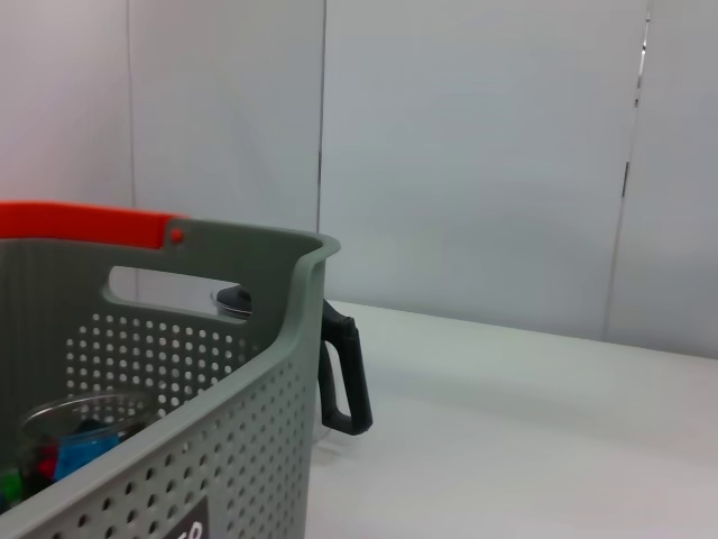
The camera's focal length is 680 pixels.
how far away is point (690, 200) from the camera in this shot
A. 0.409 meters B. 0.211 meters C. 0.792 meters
C
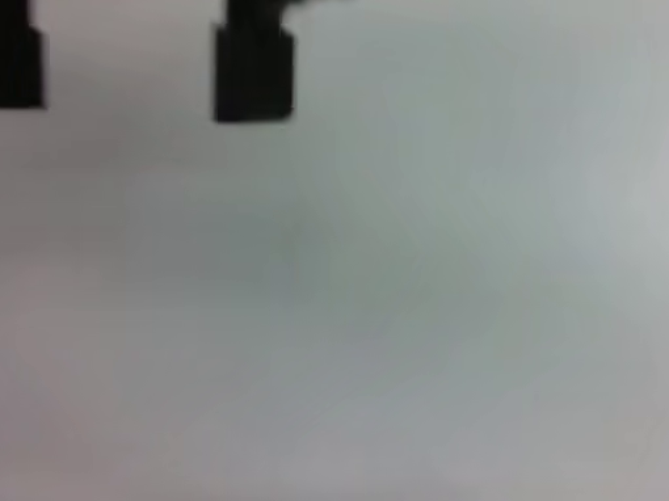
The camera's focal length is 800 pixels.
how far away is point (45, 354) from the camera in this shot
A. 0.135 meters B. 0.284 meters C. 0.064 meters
B
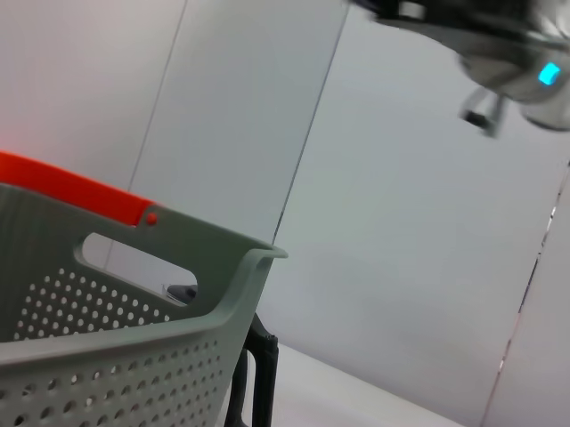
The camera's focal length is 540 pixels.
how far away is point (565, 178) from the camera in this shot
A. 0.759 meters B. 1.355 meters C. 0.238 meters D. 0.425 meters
A
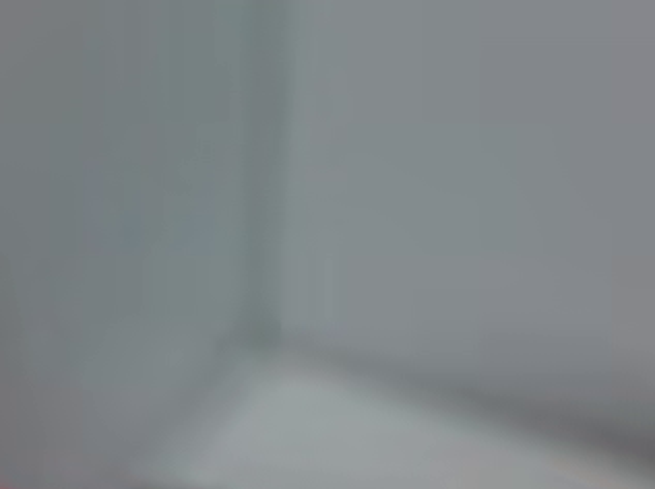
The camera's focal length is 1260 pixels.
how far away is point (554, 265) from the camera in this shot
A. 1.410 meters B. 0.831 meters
B
